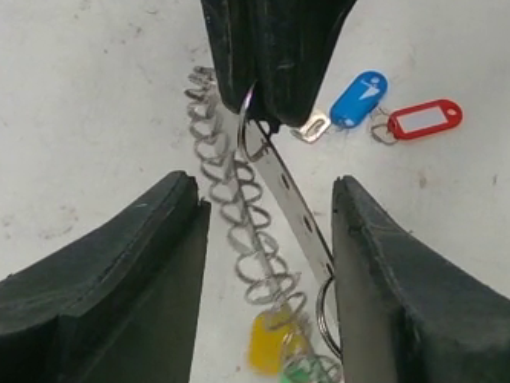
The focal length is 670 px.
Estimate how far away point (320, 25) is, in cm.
13.8
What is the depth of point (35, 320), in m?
0.064
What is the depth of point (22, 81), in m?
0.465
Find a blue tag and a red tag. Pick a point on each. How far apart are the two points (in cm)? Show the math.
Blue tag: pixel (368, 88), depth ≈ 43.6 cm
Red tag: pixel (417, 121), depth ≈ 42.0 cm
Gap in the image plane ≈ 3.6 cm
Depth gap = 43.6 - 42.0 = 1.6 cm
Total distance = √(gap in the image plane² + depth gap²) = √(3.6² + 1.6²) = 3.9 cm
